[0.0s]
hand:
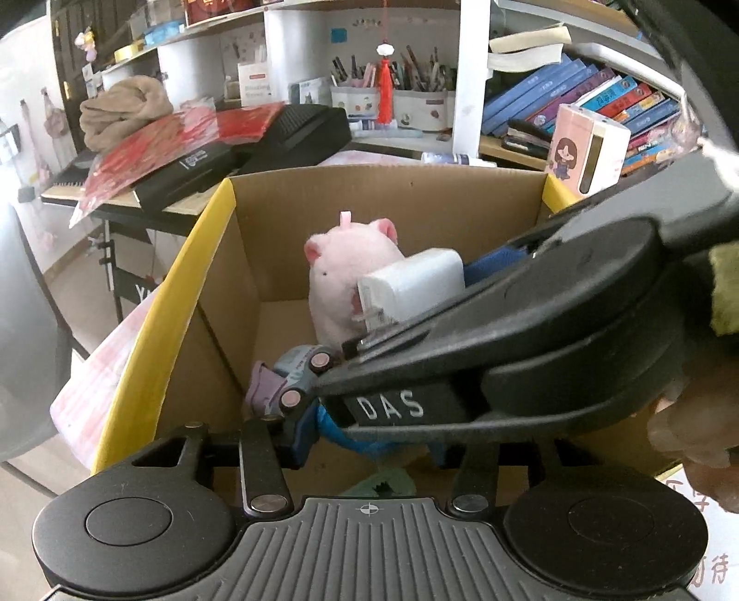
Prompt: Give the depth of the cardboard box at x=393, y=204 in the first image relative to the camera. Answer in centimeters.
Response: 23.1 centimeters, roughly.

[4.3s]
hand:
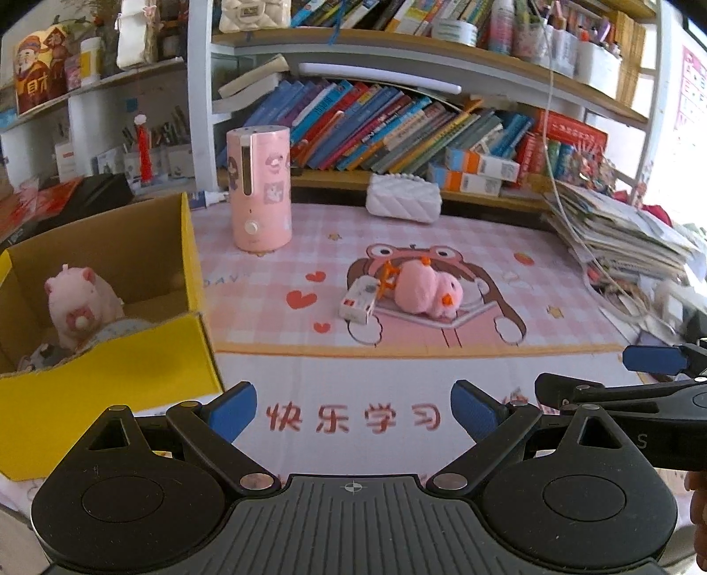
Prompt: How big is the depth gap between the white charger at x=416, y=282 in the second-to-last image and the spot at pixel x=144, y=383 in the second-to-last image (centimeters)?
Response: 5.1 centimeters farther.

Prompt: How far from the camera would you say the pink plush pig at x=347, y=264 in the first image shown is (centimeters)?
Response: It's 17.8 centimeters away.

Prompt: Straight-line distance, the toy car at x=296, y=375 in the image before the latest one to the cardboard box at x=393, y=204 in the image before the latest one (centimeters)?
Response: Around 13.2 centimeters.

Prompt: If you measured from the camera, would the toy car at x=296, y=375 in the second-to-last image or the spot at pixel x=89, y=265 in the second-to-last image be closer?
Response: It looks like the toy car at x=296, y=375 in the second-to-last image is nearer.

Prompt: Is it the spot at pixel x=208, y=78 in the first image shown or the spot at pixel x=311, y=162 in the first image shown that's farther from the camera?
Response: The spot at pixel x=208, y=78 in the first image shown, I'd say.

